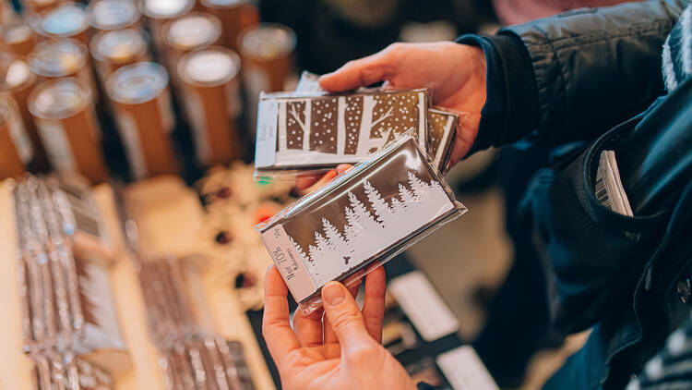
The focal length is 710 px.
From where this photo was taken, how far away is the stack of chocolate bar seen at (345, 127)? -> approx. 47.3 centimetres
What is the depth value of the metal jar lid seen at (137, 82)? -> approx. 61.1 centimetres
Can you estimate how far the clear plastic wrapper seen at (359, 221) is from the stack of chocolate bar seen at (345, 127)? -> approx. 7.8 centimetres
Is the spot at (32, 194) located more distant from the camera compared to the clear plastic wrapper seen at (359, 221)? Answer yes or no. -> yes
